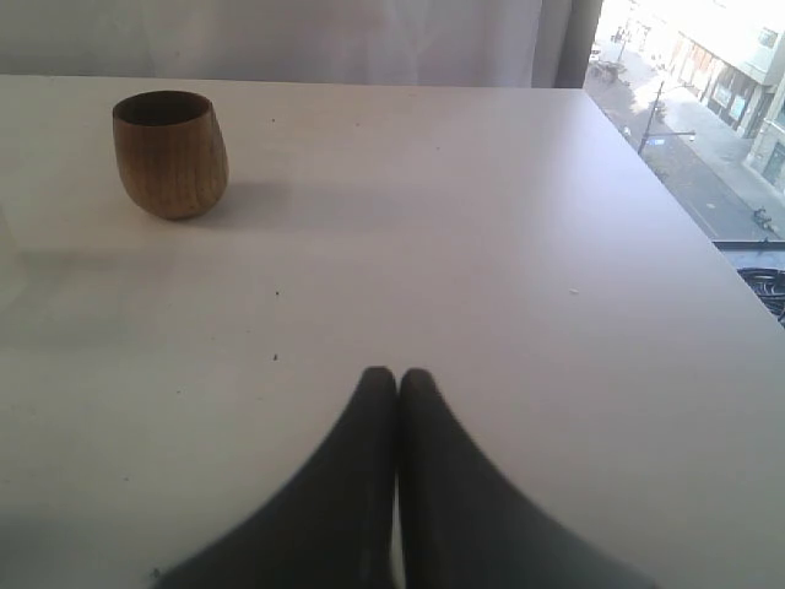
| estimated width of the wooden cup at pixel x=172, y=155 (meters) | 0.08 |
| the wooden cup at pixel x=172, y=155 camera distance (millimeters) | 418 |
